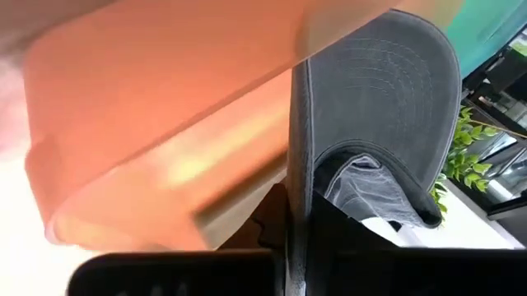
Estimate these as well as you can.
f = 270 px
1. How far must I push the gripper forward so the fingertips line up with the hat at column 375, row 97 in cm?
5.9 centimetres
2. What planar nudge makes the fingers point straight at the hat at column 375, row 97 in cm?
5.1 centimetres right, then 2.9 centimetres up
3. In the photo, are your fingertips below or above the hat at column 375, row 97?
below
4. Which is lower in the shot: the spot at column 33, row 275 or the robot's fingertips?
the spot at column 33, row 275
